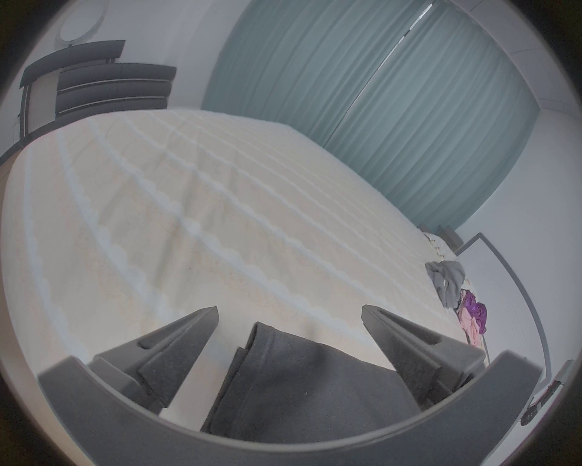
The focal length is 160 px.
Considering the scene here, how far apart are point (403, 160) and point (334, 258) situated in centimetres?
151.6

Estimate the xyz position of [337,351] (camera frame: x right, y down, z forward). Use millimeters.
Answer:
(47, 116, 130)

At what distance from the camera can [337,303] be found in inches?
7.13

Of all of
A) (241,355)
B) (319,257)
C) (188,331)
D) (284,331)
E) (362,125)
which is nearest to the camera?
(188,331)

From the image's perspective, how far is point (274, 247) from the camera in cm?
19.3

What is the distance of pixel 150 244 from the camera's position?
0.375ft

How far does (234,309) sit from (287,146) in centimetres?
60.8

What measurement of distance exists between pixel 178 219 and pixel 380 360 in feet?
0.959

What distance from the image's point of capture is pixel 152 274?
0.332 ft

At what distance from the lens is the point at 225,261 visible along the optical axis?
147mm

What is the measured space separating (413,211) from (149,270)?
6.226 ft

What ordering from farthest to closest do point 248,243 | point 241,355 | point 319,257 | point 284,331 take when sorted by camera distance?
point 319,257
point 248,243
point 284,331
point 241,355

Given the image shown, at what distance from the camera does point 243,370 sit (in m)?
0.089

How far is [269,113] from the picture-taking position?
1347 millimetres

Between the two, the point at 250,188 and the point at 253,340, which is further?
the point at 250,188

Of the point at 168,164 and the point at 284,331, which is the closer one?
the point at 284,331

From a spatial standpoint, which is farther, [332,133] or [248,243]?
[332,133]

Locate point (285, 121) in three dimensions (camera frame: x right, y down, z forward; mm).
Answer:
(-44, -1097, 1341)

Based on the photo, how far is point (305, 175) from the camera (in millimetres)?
415

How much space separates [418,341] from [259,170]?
1.092ft

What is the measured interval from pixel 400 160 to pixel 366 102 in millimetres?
589

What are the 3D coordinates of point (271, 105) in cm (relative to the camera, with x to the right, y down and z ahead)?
(-18.3, -127.2, 129.4)

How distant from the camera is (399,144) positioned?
1.106 meters
